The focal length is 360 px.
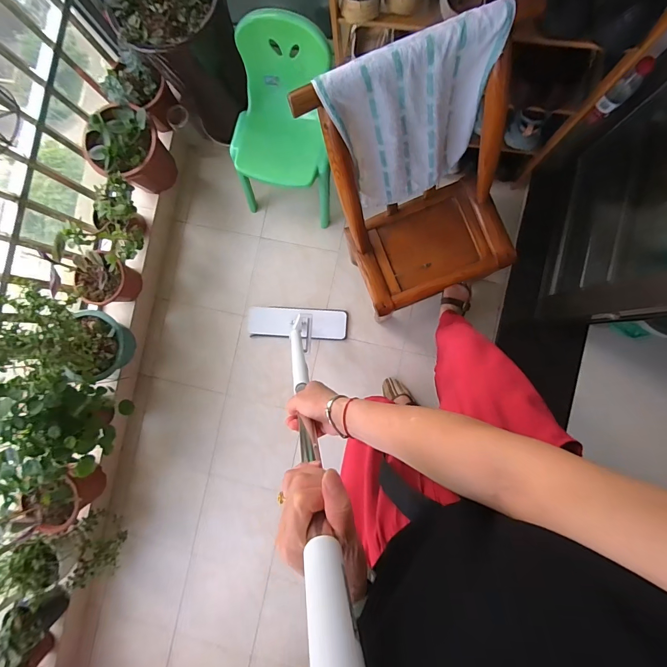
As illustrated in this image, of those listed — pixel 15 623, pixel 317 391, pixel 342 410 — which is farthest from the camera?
pixel 15 623

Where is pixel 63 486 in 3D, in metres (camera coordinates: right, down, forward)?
(-0.799, 0.453, 1.075)

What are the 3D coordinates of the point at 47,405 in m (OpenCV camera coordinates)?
(-0.768, 0.193, 0.978)

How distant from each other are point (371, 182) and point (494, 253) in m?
0.379

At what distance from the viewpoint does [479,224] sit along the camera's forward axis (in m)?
0.954

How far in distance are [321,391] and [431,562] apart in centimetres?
25.7

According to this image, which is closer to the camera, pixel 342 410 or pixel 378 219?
pixel 342 410

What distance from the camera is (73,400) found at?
102.2 cm

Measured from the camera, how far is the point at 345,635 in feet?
0.665

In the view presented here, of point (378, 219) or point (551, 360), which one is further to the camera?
point (551, 360)

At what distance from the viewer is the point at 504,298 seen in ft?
4.078

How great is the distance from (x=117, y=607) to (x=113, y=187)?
57.95 inches

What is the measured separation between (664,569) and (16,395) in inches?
51.09

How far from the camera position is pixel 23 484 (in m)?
1.001

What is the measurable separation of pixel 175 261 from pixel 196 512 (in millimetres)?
941

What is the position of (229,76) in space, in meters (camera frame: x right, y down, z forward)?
(-0.294, -0.728, 1.033)

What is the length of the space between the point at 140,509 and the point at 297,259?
3.585 feet

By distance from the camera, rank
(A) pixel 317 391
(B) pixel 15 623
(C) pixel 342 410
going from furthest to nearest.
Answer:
1. (B) pixel 15 623
2. (A) pixel 317 391
3. (C) pixel 342 410

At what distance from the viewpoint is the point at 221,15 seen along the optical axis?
36.16 inches

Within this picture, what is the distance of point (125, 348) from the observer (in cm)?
118.6

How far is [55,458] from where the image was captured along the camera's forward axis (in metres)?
0.998

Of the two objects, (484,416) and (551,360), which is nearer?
(484,416)

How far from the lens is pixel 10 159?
2.938 ft
